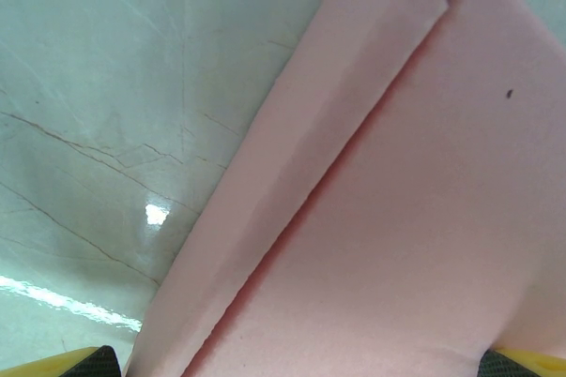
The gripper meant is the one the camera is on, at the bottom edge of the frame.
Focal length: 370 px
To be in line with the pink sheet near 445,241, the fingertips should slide 3 centimetres right.
